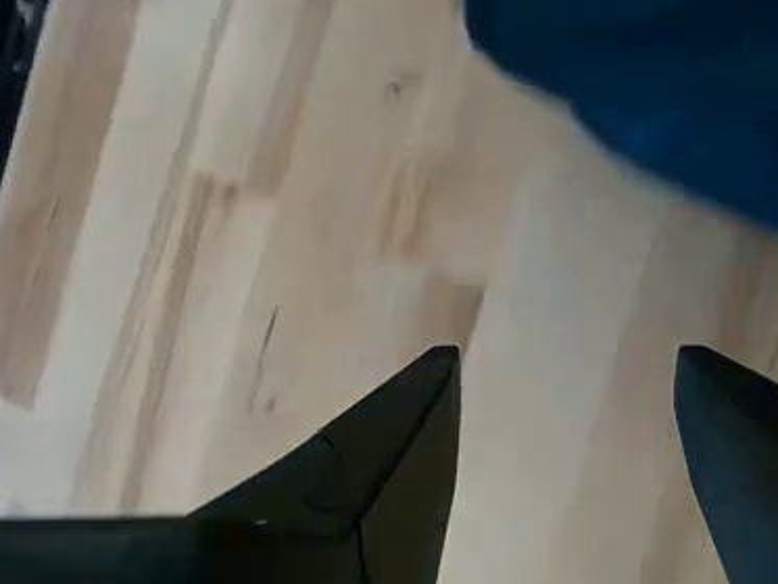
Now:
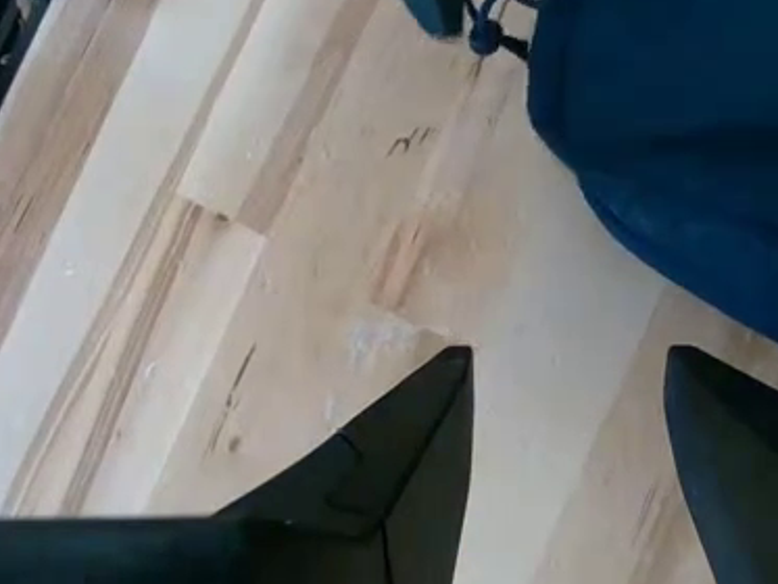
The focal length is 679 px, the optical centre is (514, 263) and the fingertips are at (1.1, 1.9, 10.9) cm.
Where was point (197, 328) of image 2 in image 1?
[222, 300]
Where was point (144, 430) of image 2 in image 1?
[188, 402]
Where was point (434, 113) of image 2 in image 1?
[419, 55]
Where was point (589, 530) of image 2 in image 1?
[618, 455]
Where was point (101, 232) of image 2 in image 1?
[123, 222]
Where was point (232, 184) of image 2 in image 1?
[237, 154]
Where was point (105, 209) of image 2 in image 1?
[124, 198]
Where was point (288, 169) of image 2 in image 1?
[288, 131]
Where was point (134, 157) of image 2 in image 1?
[144, 142]
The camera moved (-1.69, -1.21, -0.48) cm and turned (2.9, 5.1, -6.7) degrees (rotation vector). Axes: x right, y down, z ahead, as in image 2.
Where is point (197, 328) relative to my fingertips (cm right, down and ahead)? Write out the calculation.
In image 1: (222, 300)
Lens distortion: small
Corrected for the turn = (222, 300) rotated by (-2.9, -5.1, 6.7) degrees = (142, 297)
Disparity in x = 142 − 197 = -55 px
Pixels from centre = 142 − 514 = -372 px
Depth = (focal length × move right − pixels from centre × move ahead) / disparity = (679 × (-1.69) − (-372) × (-0.48)) / (-55) = (-1147.51 − 178.56) / (-55) = -1326.07 / (-55) = 24.1 cm
Right of the camera = (x − centre x) × depth / focal length = (197 − 514) × 24.1 / 679 = -11.3 cm
Down from the camera = (y − centre y) × depth / focal length = (328 − 263) × 24.1 / 679 = 2.3 cm
Offset = (right, down, depth) − fingertips = (-11.3, 2.3, 24.1) − (1.1, 1.9, 10.9) = (-12.4, 0.4, 13.2) cm
If I closed now, would that point be between the fingertips? no
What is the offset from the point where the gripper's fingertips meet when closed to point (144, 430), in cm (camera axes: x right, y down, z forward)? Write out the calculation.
In image 1: (188, 402)
Lens distortion: small
Corrected for the turn = (188, 402) rotated by (-2.9, -5.1, 6.7) degrees = (89, 401)
Disparity in x = 89 − 144 = -55 px
Pixels from centre = 89 − 514 = -425 px
Depth = (focal length × move right − pixels from centre × move ahead) / disparity = (679 × (-1.69) − (-425) × (-0.48)) / (-55) = (-1147.51 − 204) / (-55) = -1351.51 / (-55) = 24.6 cm
Right of the camera ≈ -13.6 cm
Down from the camera ≈ 6.1 cm
Offset = (right, down, depth) − fingertips = (-13.6, 6.1, 24.6) − (1.1, 1.9, 10.9) = (-14.7, 4.2, 13.7) cm
If I closed now, would that point be between the fingertips? no
